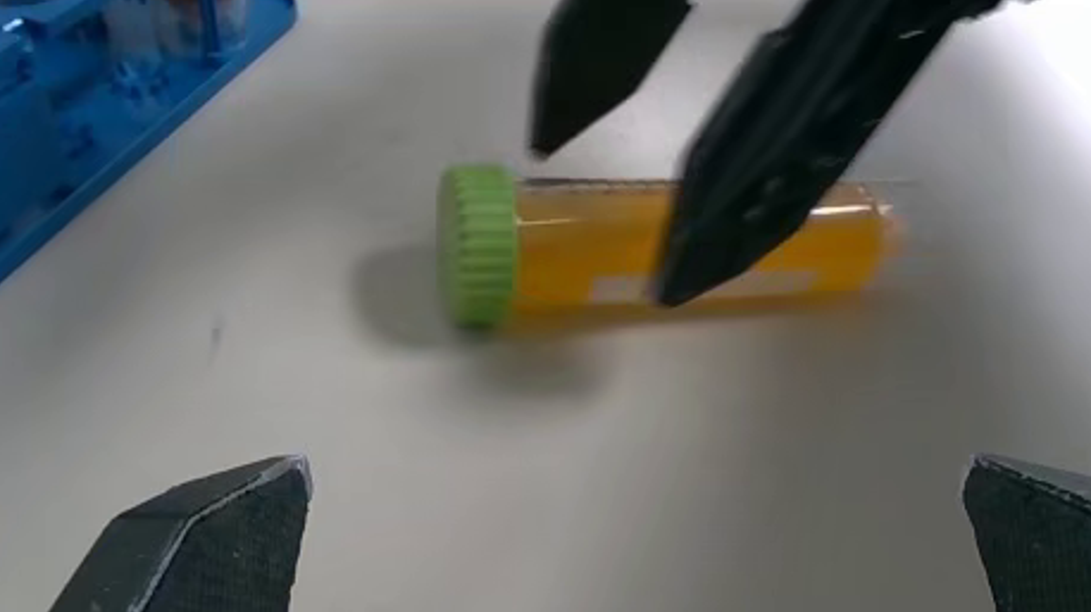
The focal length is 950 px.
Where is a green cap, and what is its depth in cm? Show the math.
Location: (479, 236)
Endpoints: (477, 165), (477, 327)
Size in the image = 327 - 165 = 162 px
Real size ≈ 3.4 cm
Distance = focal length · real size / size in the image = 950 · 3.4 / 162 = 19.9 cm
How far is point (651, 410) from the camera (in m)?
0.198
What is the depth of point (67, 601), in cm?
6.6
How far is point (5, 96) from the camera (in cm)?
19.6
